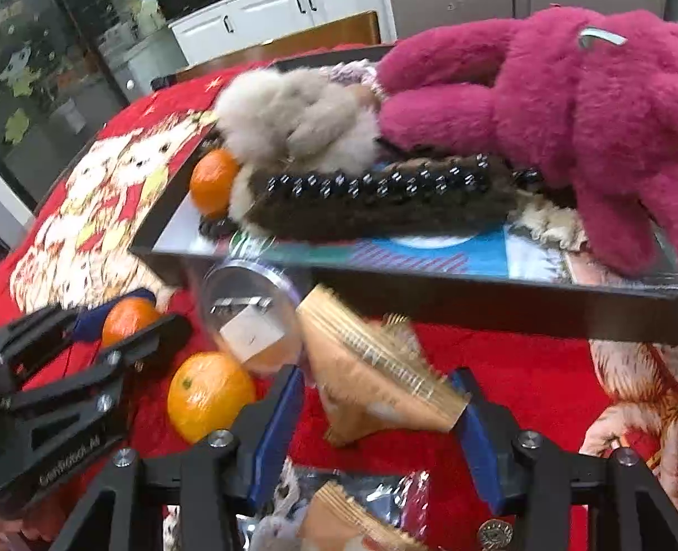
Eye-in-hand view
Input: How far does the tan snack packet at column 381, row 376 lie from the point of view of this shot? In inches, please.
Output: roughly 3.5 inches
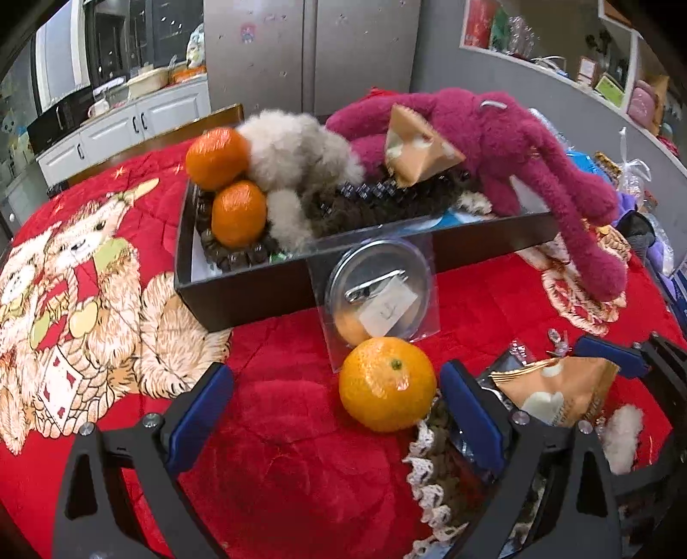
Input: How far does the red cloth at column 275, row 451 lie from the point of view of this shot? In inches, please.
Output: roughly 3.6 inches
